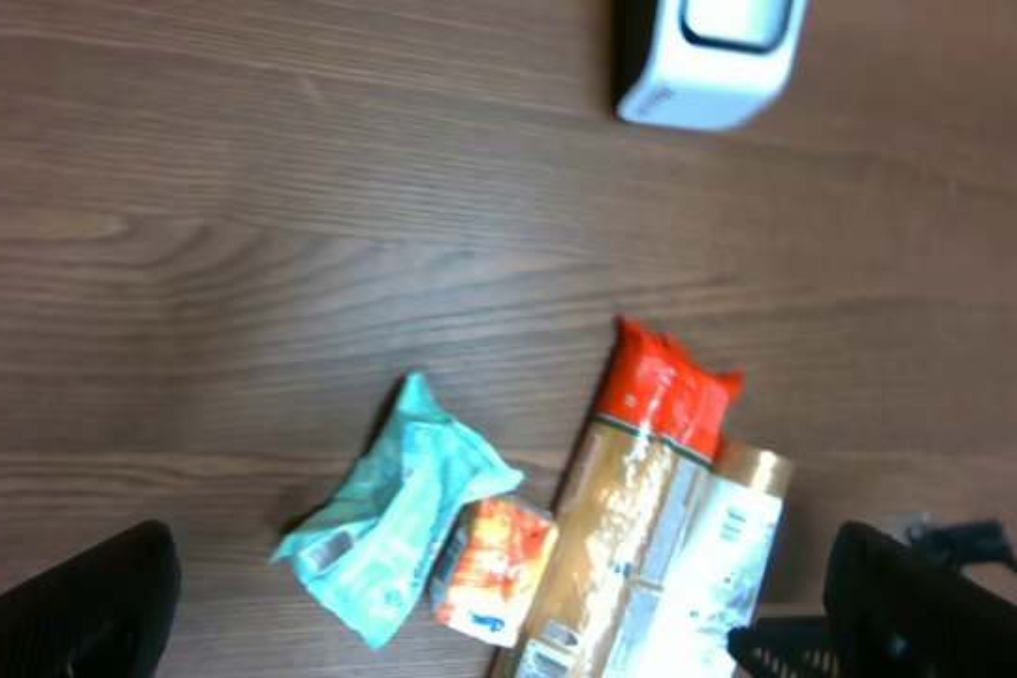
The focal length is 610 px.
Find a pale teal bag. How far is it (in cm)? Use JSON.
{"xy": [362, 552], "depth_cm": 32.1}
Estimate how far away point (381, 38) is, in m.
0.352
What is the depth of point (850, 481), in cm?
44.4
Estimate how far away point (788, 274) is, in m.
0.429
